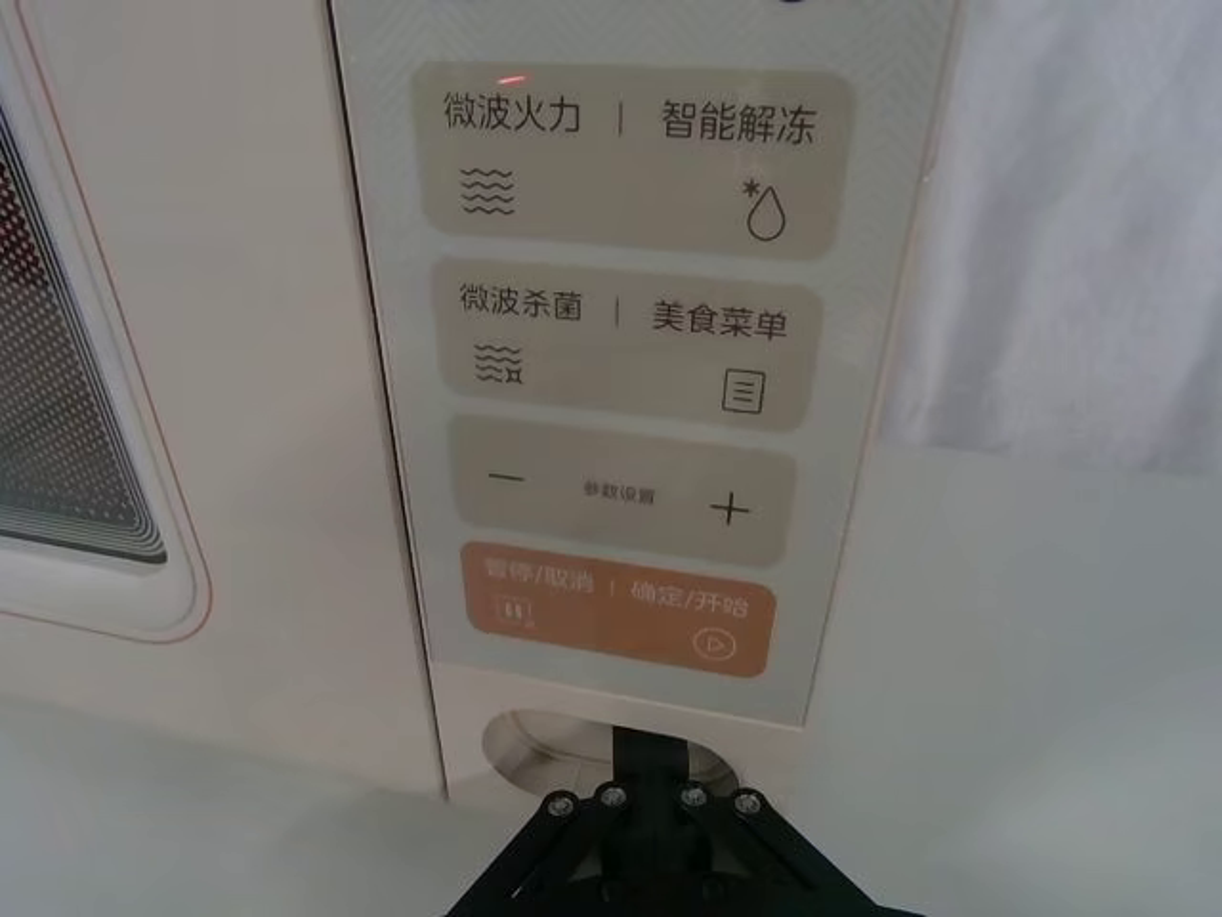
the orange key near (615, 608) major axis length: 5.9 cm
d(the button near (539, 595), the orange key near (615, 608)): 1.5 cm
